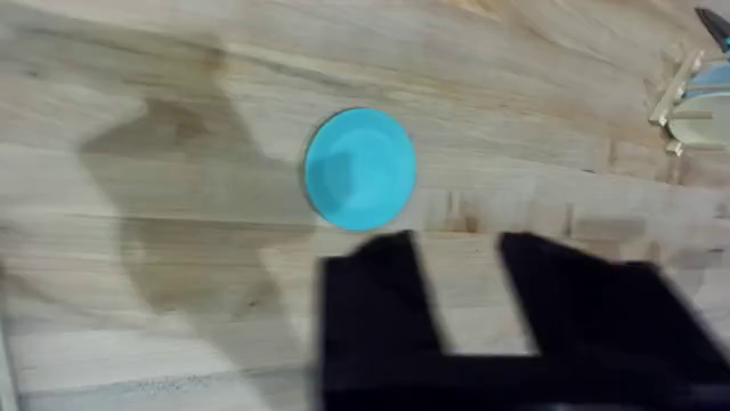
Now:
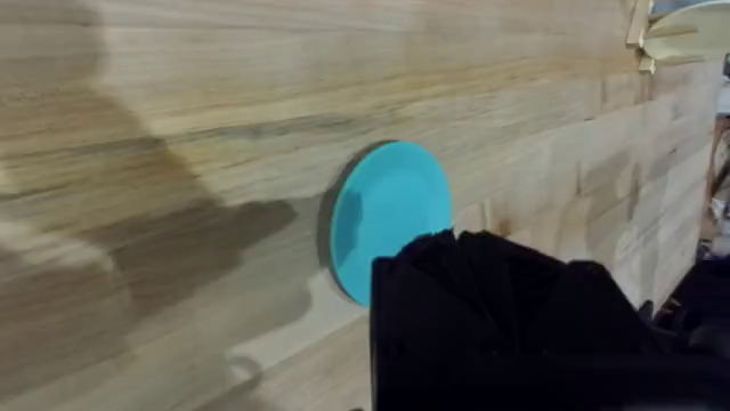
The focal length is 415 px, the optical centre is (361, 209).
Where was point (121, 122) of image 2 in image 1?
[201, 34]
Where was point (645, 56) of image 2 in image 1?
[673, 138]
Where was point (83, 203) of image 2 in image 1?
[168, 68]
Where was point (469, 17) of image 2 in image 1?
[465, 47]
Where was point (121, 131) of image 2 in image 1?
[200, 39]
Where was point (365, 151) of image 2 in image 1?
[350, 108]
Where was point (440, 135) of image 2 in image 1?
[420, 123]
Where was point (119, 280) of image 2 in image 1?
[171, 118]
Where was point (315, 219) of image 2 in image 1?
[302, 139]
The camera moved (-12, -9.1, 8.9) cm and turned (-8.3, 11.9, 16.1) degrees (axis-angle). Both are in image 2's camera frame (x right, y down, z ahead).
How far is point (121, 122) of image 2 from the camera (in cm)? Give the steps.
Same point in image 1: (201, 34)
Lens distortion: small
With the camera's turn undone = (201, 34) rotated by (8.3, -11.9, -16.1) degrees = (12, 7)
Disparity in y = 7 - 122 = -115 px
Pixels from centre = 7 - 209 = -202 px
Depth = (focal length × move down - pixels from centre × move ahead) / disparity = (415 × (-9.1) - (-202) × 8.9) / (-115) = (-3776.5 - (-1797.8)) / (-115) = -1978.7 / (-115) = 17.2 cm
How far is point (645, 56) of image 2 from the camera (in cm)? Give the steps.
Same point in image 1: (673, 138)
Lens distortion: small
With the camera's turn undone = (673, 138) rotated by (8.3, -11.9, -16.1) degrees = (530, 19)
Disparity in x = 530 - 645 = -115 px
Pixels from centre = 530 - 361 = 169 px
Depth = (focal length × move right - pixels from centre × move ahead) / disparity = (415 × (-12) - 169 × 8.9) / (-115) = (-4980 - 1504.1) / (-115) = -6484.1 / (-115) = 56.4 cm
